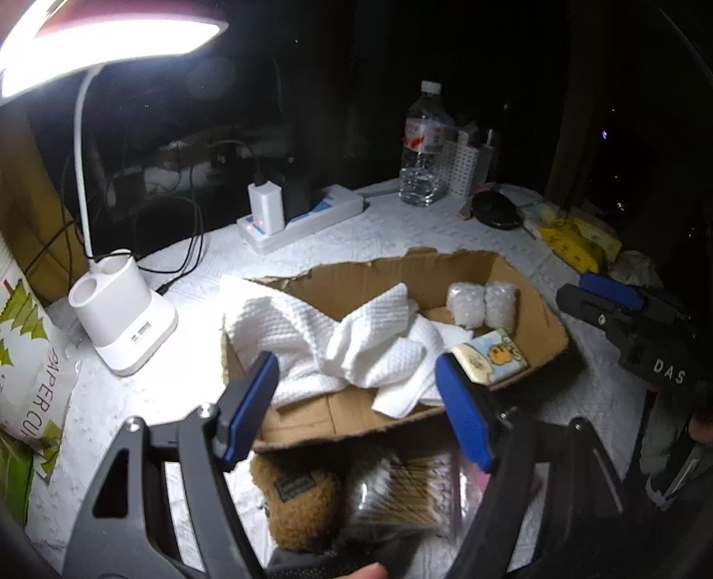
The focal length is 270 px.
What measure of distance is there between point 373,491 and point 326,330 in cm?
11.5

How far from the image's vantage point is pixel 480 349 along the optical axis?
0.696 ft

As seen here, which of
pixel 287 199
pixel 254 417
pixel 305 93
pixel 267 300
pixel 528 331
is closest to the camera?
pixel 254 417

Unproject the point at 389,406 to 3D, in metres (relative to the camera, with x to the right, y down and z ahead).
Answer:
(0.027, 0.089, 0.188)

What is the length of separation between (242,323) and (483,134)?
1.978 feet

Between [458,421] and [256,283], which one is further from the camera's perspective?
[256,283]

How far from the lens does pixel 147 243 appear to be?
0.952 ft

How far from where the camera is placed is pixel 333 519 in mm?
116

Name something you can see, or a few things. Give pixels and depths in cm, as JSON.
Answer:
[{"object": "box", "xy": [527, 288], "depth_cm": 22.7}, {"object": "towel", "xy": [312, 330], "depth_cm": 18.2}]

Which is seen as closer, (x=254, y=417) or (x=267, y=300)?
(x=254, y=417)

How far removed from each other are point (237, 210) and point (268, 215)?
0.240ft

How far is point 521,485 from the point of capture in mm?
43

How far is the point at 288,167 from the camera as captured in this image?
0.32 m

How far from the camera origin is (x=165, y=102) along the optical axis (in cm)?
19.8

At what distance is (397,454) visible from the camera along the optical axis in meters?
0.15

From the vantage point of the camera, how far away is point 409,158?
416 mm

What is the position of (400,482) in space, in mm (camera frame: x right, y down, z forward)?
(28, 119, 133)

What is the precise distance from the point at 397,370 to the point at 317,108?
0.43 meters
